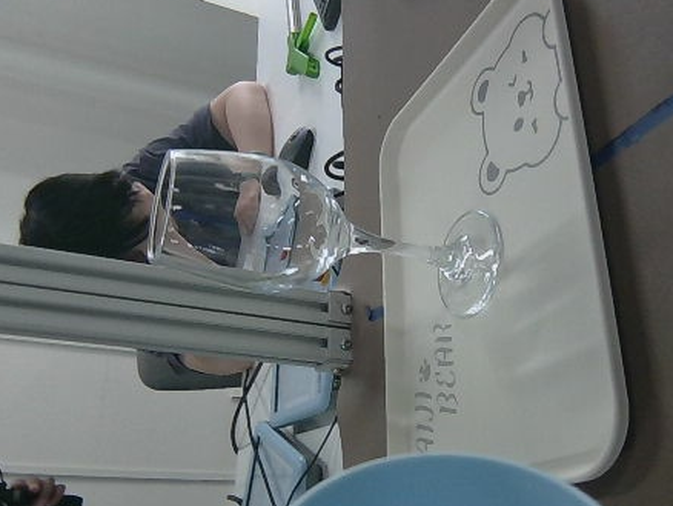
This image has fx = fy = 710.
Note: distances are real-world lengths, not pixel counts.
What distance is there between the point at <76, 308> and the point at <470, 345>? No need to be exact. Answer: 29 centimeters.
Under 20 centimeters from the camera, the point at <470, 345>? Answer: No.
If you stretched a string from the point at <661, 462> straight to the point at <538, 371>, how long would it be? No need to be exact. Answer: 9 centimeters.
In this image, is the point at <661, 462> over 40 centimeters away from the camera? Answer: No.
